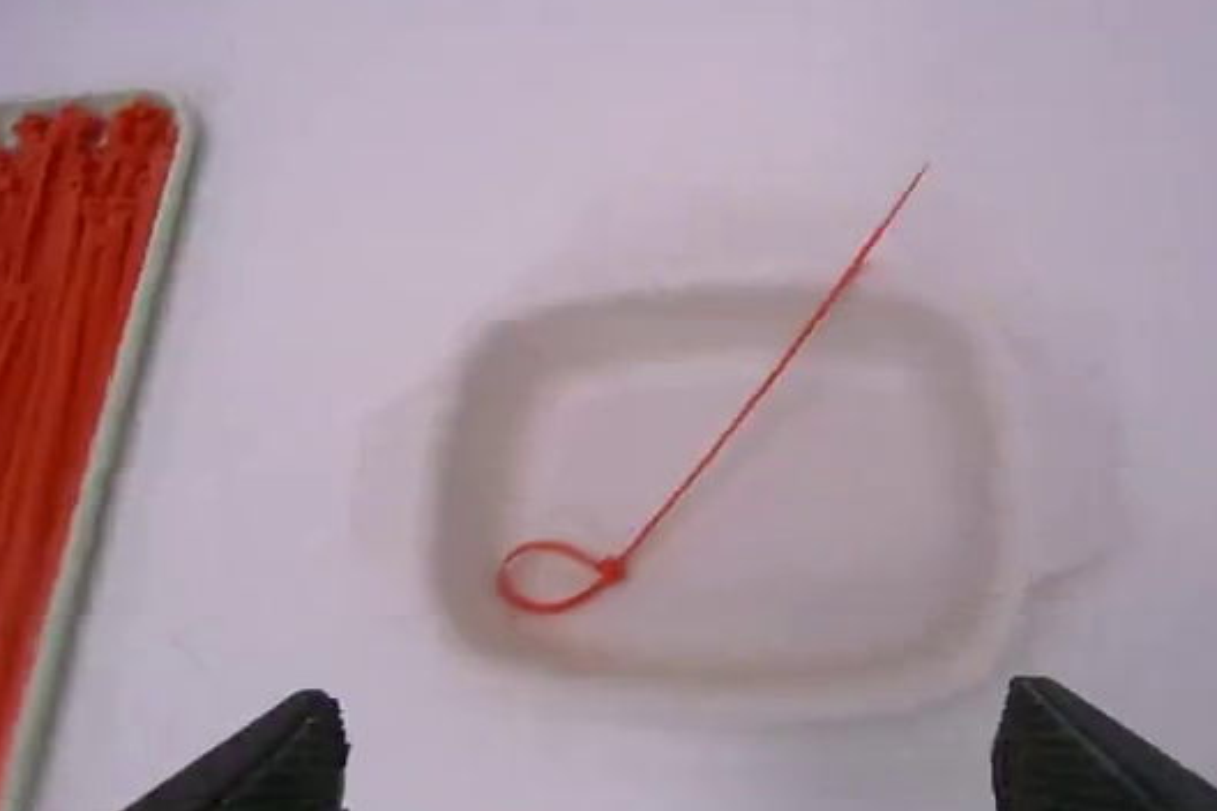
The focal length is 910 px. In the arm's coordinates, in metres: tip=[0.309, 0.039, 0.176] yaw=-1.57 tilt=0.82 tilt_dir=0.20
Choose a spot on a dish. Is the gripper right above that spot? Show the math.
Dish: at (734, 678)
Going straight down, the gripper lands at: (811, 731)
Gap right in the image ≈ -0.024 m
Gap up in the image ≈ 0.016 m
Image right, in the arm's axes = (cos(yaw), sin(yaw)) = (cos(-1.57), sin(-1.57)) = (0.001, -1.000)
Image up, in the arm's axes = (-sin(yaw), cos(yaw)) = (1.000, 0.001)
Move = gap right × image right + gap up × image up = -0.024 × (0.001, -1.000) + 0.016 × (1.000, 0.001) = (0.016, 0.024) m
New position = tip + move = (0.309, 0.039) + (0.016, 0.024) = (0.325, 0.063) m
Distance to move = √(0.016² + 0.024²) = 0.029 m
Lined up (within 0.02 m)? 0.029 ≥ 0.02, so no
